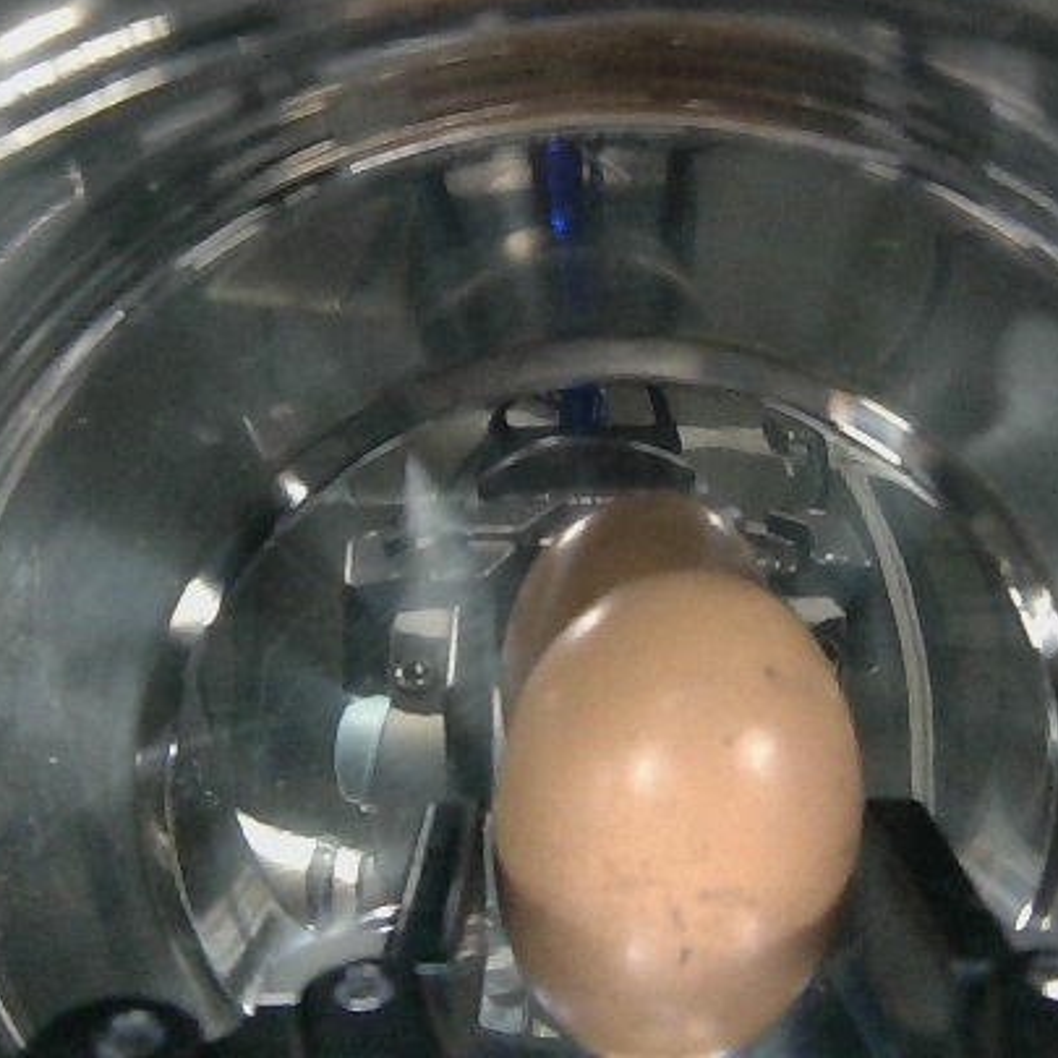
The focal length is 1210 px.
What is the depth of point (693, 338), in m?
0.193
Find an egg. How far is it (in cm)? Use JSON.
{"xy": [680, 785], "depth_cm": 11.7}
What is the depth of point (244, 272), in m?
0.174
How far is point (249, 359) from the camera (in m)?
0.181
